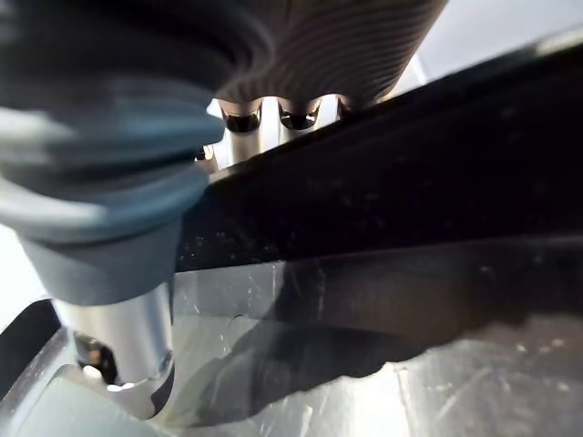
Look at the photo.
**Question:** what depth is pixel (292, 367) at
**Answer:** It's about 0.109 m away.

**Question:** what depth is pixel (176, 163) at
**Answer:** It's about 0.061 m away.

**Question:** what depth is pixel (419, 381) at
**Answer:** It's about 0.086 m away.

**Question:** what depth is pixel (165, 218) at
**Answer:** It's about 0.062 m away.

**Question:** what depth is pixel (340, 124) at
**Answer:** It's about 0.074 m away.

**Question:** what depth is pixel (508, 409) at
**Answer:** It's about 0.073 m away.

